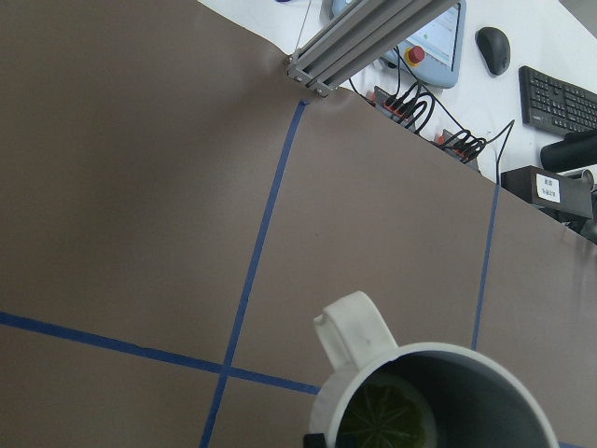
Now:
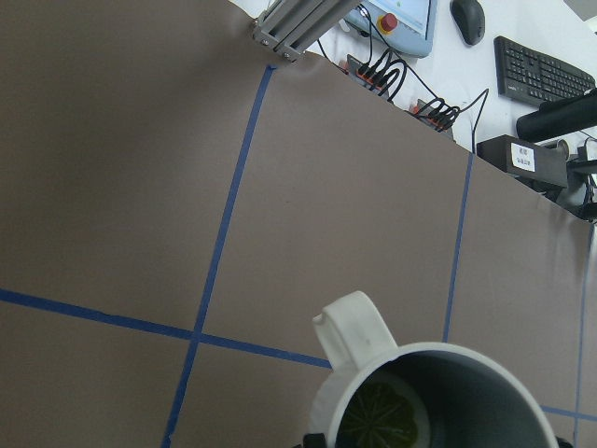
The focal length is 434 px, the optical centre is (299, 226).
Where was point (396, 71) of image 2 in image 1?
[424, 103]
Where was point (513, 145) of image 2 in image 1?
[538, 176]
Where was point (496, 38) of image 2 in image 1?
[521, 68]
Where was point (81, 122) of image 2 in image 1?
[121, 157]
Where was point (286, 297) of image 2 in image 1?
[314, 330]
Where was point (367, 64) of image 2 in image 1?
[394, 96]
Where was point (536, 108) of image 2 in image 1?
[561, 138]
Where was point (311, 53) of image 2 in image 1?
[342, 88]
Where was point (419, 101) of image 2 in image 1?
[444, 131]
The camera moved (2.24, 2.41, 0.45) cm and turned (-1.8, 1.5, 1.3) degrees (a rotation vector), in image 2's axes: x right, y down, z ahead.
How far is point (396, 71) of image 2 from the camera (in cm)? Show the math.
Same point in image 1: (424, 103)
Lens distortion: small
Without the rotation = (424, 103) rotated by (1.8, -1.5, -1.3) degrees = (410, 86)
Shift in y = 86 − 71 = 15 px
Pixels from centre = 86 − 226 = -140 px
Depth = (focal length × move down − pixels from centre × move ahead) / shift = (434 × 2.41 − (-140) × 0.45) / 15 = (1045.94 − (-63)) / 15 = 1108.94 / 15 = 73.9 cm
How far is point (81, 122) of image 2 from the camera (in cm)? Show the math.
Same point in image 1: (121, 157)
Lens distortion: small
Without the rotation = (121, 157) rotated by (1.8, -1.5, -1.3) degrees = (105, 146)
Shift in x = 105 − 81 = 24 px
Pixels from centre = 105 − 299 = -194 px
Depth = (focal length × move right − pixels from centre × move ahead) / shift = (434 × 2.24 − (-194) × 0.45) / 24 = (972.16 − (-87.3)) / 24 = 1059.46 / 24 = 44.1 cm
